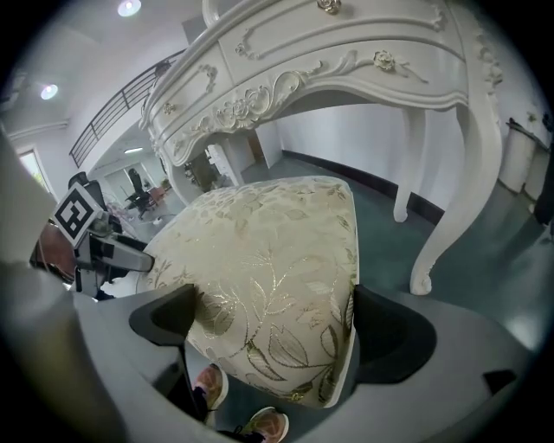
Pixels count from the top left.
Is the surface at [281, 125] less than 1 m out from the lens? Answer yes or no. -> no
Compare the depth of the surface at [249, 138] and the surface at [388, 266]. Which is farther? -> the surface at [249, 138]
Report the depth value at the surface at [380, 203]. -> around 0.69 m
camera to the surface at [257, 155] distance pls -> around 2.37 m
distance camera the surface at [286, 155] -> around 1.97 m
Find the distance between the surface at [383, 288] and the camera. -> around 0.39 m
